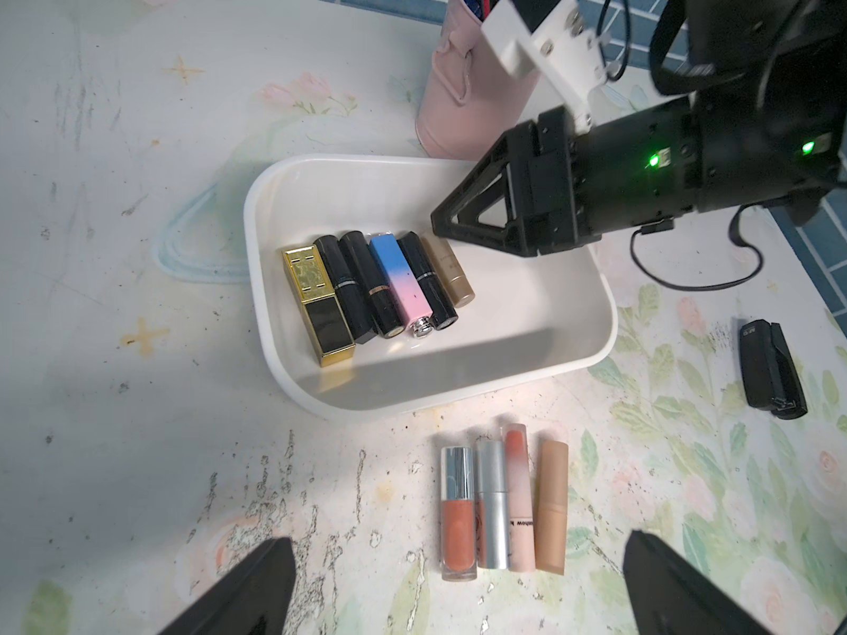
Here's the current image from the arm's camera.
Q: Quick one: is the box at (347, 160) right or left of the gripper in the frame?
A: Left.
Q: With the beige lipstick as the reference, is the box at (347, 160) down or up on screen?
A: Up.
